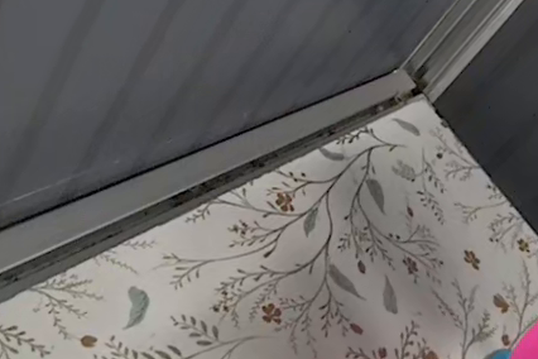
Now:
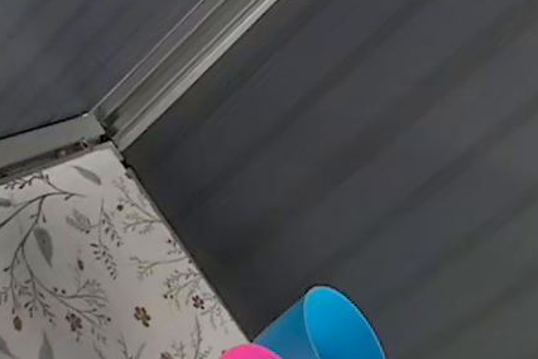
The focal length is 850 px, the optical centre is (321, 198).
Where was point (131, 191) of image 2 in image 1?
[448, 139]
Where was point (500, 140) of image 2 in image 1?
out of view
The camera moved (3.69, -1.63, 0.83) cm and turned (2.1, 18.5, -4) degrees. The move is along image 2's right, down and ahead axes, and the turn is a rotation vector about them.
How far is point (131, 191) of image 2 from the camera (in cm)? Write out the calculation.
Same point in image 1: (448, 139)
Lens distortion: small
Corrected for the turn = (448, 139) rotated by (-2.1, -18.5, 4) degrees = (174, 170)
Disparity in x = 174 − 131 = 43 px
Pixels from centre = 174 − 321 = -147 px
Depth = (focal length × move right − pixels from centre × move ahead) / disparity = (850 × 3.69 − (-147) × 0.83) / 43 = (3136.5 − (-122.01)) / 43 = 3258.51 / 43 = 75.8 cm
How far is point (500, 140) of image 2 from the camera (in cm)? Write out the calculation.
Same point in image 1: out of view, so can't triangulate
Estimated depth ≈ 72.7 cm
